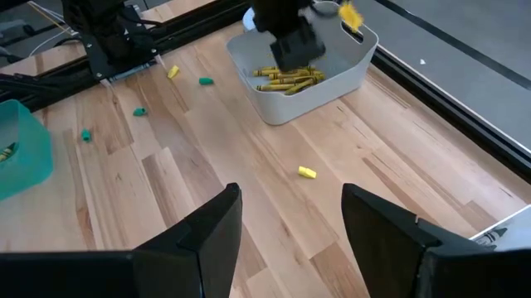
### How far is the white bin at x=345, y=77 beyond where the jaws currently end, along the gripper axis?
31.1 cm

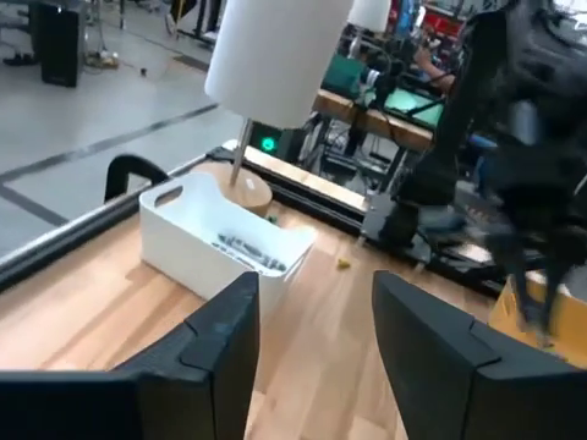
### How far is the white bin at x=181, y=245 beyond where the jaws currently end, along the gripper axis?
31.2 cm

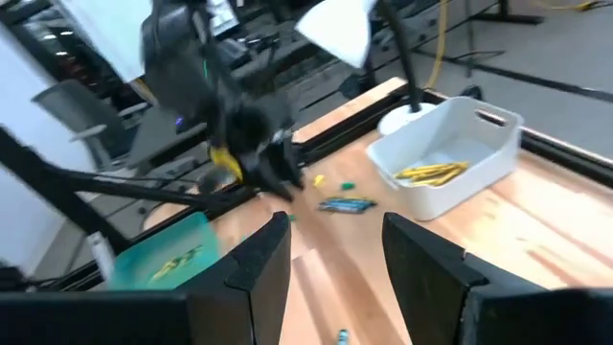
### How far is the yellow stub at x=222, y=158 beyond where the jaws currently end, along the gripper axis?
25.8 cm

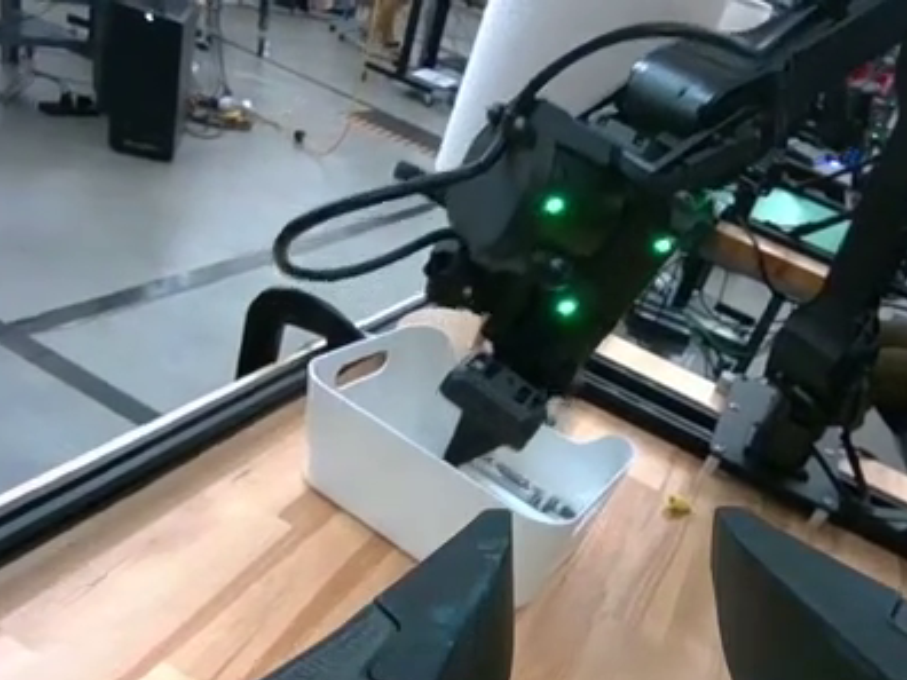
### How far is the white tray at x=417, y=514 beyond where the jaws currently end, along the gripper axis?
30.8 cm

